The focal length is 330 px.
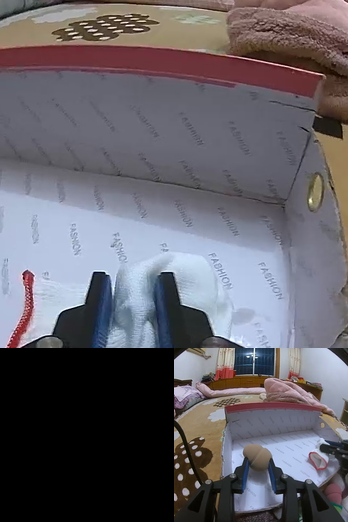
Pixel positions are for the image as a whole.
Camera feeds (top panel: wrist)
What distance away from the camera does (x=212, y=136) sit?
18.1cm

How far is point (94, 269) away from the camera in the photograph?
157 millimetres

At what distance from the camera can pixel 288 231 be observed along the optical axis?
0.584 feet

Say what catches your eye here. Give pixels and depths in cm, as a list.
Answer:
- red cuff (19, 325): 12.8 cm

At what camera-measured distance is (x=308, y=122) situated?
0.516ft

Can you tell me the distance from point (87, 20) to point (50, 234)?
680mm

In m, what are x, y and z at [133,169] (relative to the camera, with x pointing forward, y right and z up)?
(0.211, -0.026, 0.003)

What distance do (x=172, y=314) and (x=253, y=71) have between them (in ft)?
0.380

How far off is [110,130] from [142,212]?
53mm

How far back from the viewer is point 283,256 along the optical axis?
16.8 centimetres

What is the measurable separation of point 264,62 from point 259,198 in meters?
0.086

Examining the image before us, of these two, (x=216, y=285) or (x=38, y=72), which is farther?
(x=38, y=72)

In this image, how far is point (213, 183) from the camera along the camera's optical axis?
0.662 feet

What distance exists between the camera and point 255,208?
197 mm

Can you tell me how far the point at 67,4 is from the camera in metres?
1.020

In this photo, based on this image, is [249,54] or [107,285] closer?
[107,285]

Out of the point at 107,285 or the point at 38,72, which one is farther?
the point at 38,72

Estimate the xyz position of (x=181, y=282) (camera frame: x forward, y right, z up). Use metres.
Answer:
(0.117, 0.003, -0.040)
